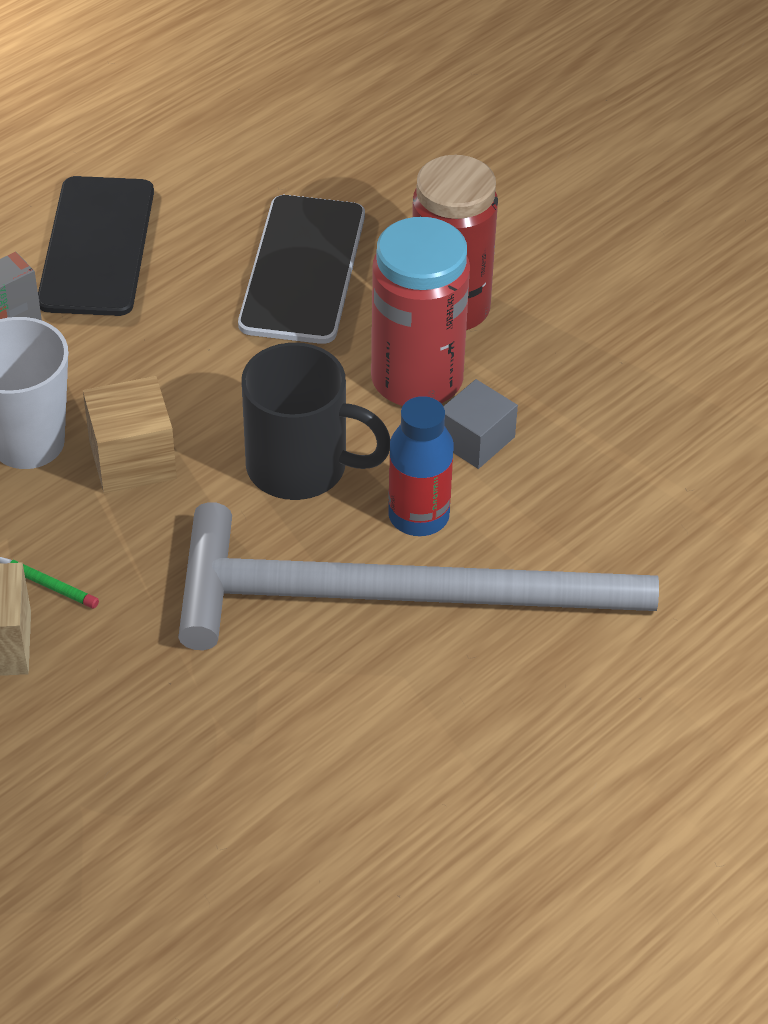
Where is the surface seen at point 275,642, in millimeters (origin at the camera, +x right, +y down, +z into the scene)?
(-74, 89, 1493)

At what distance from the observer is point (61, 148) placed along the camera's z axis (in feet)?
5.991

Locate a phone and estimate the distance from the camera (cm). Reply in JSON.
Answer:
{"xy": [96, 246], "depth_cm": 173.6}

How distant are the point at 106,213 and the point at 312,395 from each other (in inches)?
11.28

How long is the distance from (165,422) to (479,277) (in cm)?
27.1

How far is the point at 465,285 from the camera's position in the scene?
1563mm

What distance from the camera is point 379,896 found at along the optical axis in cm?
136.5

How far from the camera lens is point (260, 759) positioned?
4.693 feet

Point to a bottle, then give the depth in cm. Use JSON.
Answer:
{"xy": [420, 469], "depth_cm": 150.2}

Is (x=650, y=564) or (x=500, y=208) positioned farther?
(x=500, y=208)

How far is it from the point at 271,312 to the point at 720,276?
35.8 centimetres

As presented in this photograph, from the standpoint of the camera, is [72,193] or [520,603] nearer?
[520,603]

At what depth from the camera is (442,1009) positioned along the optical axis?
4.314 ft

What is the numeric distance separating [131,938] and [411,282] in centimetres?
49.7

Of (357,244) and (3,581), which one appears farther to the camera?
(357,244)

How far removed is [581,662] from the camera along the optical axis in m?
1.486

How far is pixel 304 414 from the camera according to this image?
4.965 ft

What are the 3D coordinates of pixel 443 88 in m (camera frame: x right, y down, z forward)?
(0.051, -0.364, 1.885)

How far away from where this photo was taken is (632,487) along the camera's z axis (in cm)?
158.9
